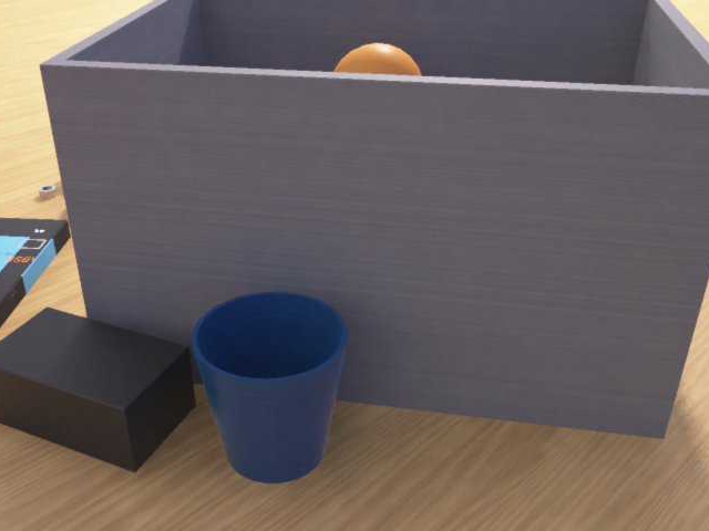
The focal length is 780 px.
Nearer to camera: the spot at [443, 374], or the cup at [271, 410]? -> cup at [271, 410]
Distance of the box at [88, 386] from the lens? (in cm) Leave out the unit. -> 45.6
Work out how far the spot at [0, 118] is from the camera's viewpoint. (in cm) Leave out the unit. -> 100.2
The box at [88, 386] to the spot at [0, 118], how far? (in cm) Leave out the unit. -> 67.9
Of the spot at [161, 145] and the spot at [615, 14], which has the smaller depth? -> spot at [161, 145]
Camera-wise, the spot at [8, 205] or the spot at [350, 507], which is closer? -> spot at [350, 507]
I want to know how far the spot at [160, 306] is from the camera. (in cm) Leave out the unit. -> 51.0
Next, the distance between the cup at [271, 410] and the spot at [161, 145]. (in cm) Leave out the unit. -> 16.6
